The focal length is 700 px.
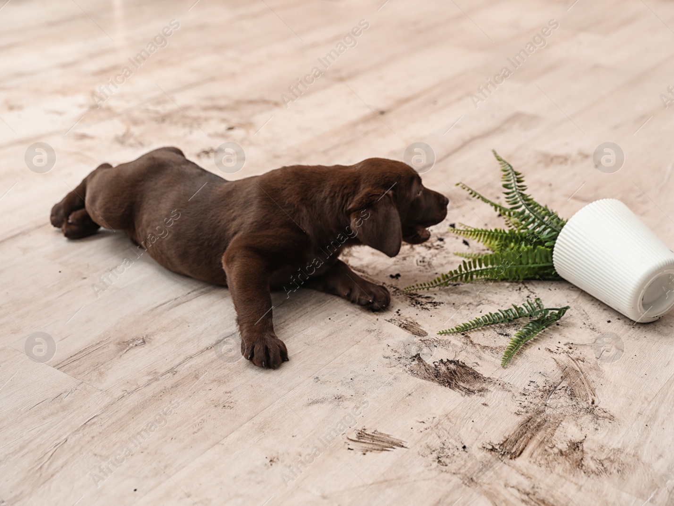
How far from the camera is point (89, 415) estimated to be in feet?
7.63

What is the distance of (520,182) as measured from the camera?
3259 mm

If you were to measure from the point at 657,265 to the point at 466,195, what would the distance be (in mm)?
1359

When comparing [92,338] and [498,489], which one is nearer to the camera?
[498,489]

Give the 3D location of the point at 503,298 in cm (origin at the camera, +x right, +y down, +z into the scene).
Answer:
(71, 19, 300)

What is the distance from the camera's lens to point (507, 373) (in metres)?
2.54

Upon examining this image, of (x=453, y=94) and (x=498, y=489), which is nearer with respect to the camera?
(x=498, y=489)

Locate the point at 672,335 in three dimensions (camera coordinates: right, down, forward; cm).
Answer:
(131, 32, 274)

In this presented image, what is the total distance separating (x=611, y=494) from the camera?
204cm

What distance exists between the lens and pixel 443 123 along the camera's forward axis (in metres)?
4.76

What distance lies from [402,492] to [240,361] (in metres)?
0.84

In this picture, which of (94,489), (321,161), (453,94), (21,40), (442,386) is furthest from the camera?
(21,40)

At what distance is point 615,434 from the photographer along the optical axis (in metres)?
2.26

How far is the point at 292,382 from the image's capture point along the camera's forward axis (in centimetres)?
249

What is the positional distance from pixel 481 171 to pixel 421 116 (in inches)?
36.2

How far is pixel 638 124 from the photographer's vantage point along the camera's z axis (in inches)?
186

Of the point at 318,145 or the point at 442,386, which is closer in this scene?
the point at 442,386

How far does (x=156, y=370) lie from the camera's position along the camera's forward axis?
2549mm

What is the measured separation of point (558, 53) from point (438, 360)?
4327mm

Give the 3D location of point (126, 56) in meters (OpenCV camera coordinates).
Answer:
(-1.82, -1.70, 6.00)

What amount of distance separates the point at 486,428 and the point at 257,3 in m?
6.51

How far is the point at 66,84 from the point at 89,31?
1574 mm

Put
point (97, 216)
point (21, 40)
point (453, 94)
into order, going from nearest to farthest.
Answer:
1. point (97, 216)
2. point (453, 94)
3. point (21, 40)
